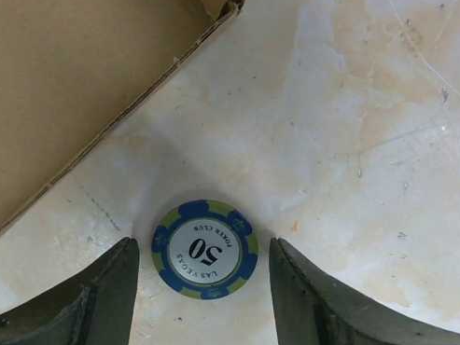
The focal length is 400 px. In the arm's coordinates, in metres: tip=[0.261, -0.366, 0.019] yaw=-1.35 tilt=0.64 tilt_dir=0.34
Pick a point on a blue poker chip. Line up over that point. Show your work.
Blue poker chip: pixel (205, 246)
Going straight down, the gripper lands at: (203, 247)
Gap right in the image ≈ 0.001 m
Gap up in the image ≈ 0.001 m
Image right, in the arm's axes = (cos(yaw), sin(yaw)) = (cos(-1.35), sin(-1.35)) = (0.219, -0.976)
Image up, in the arm's axes = (-sin(yaw), cos(yaw)) = (0.976, 0.219)
Move = gap right · image right + gap up · image up = 0.001 · (0.219, -0.976) + 0.001 · (0.976, 0.219) = (0.001, -0.001) m
Goal = tip + move = (0.261, -0.366) + (0.001, -0.001) = (0.262, -0.367) m
Length of the move = √(0.001² + (-0.001)²) = 0.001 m
Lined up before the move (within 0.02 m)? 0.001 < 0.02, so yes
